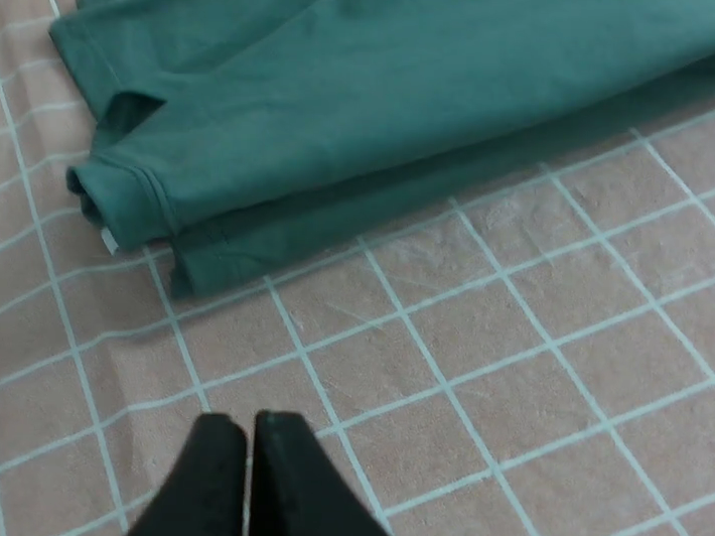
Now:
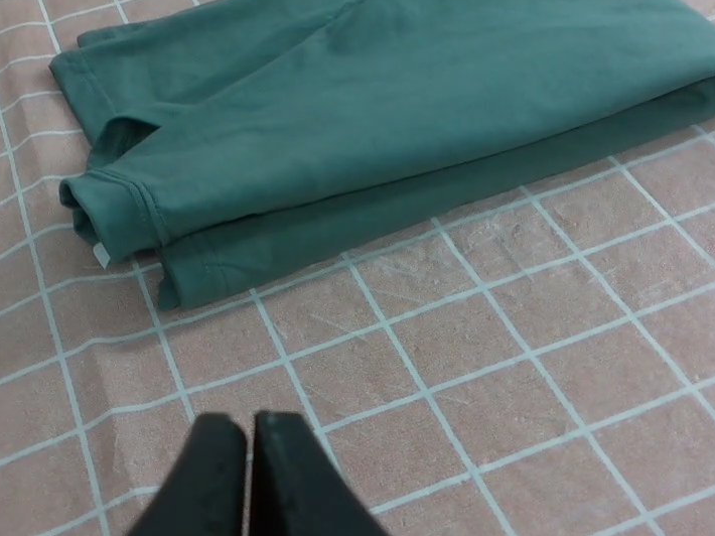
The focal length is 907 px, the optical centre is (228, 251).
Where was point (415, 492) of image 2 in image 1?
[436, 489]
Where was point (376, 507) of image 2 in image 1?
[397, 505]
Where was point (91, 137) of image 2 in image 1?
[95, 111]
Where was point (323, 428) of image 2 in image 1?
[342, 424]
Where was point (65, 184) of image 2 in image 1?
[72, 171]
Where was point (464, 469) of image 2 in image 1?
[485, 465]
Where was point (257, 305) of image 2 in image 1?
[271, 293]
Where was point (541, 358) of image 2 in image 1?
[562, 348]
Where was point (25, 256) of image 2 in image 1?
[33, 242]
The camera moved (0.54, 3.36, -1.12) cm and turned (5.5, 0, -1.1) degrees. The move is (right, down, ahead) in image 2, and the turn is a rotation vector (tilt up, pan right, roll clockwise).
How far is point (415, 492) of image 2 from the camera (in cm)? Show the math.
Same point in image 1: (436, 489)
Lens distortion: small
With the camera's turn undone = (436, 489) rotated by (-5.5, 0, 1.1) degrees = (437, 589)
Parallax in y = 589 - 492 = 97 px
Pixels from centre = 589 - 251 = 338 px
Depth = (focal length × move down - pixels from centre × move ahead) / parallax = (907 × 3.36 - 338 × (-1.12)) / 97 = (3047.52 - (-378.56)) / 97 = 3426.08 / 97 = 35.3 cm
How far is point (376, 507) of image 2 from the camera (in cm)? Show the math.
Same point in image 1: (397, 505)
Lens distortion: small
With the camera's turn undone = (397, 505) rotated by (-5.5, 0, 1.1) degrees = (397, 605)
Parallax in y = 605 - 507 = 98 px
Pixels from centre = 605 - 251 = 354 px
Depth = (focal length × move down - pixels from centre × move ahead) / parallax = (907 × 3.36 - 354 × (-1.12)) / 98 = (3047.52 - (-396.48)) / 98 = 3444 / 98 = 35.1 cm
